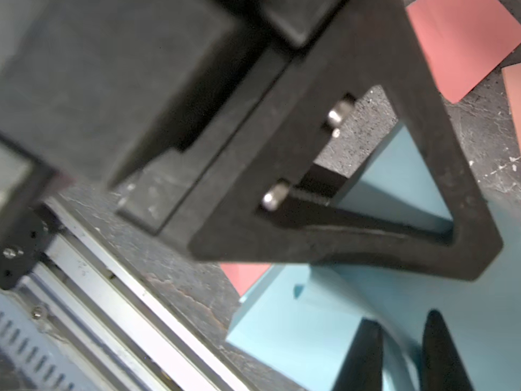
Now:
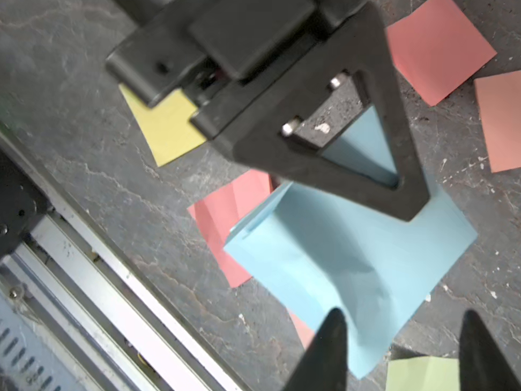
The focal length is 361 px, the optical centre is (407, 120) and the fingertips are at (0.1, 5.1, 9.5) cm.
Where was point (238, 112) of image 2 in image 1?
[184, 194]
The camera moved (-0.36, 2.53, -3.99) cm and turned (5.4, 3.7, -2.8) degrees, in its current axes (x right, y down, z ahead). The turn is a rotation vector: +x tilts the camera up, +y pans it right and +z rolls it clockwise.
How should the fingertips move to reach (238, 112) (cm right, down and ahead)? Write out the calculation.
Same point in image 1: (184, 194)
Lens distortion: small
Without the rotation = (184, 194) rotated by (-5.4, -3.7, 2.8) degrees = (140, 222)
Parallax in y = 222 − 112 = 110 px
Pixels from centre = 222 − 120 = 102 px
Depth = (focal length × move down − pixels from centre × move ahead) / parallax = (361 × 2.53 − 102 × (-3.99)) / 110 = (913.33 − (-406.98)) / 110 = 1320.31 / 110 = 12.0 cm
Right of the camera = (x − centre x) × depth / focal length = (238 − 407) × 12.0 / 361 = -5.6 cm
Down from the camera = (y − centre y) × depth / focal length = (112 − 120) × 12.0 / 361 = -0.3 cm
Offset = (right, down, depth) − fingertips = (-5.6, -0.3, 12.0) − (0.1, 5.1, 9.5) = (-5.7, -5.4, 2.5) cm
Would the fingertips close on that exact spot? no
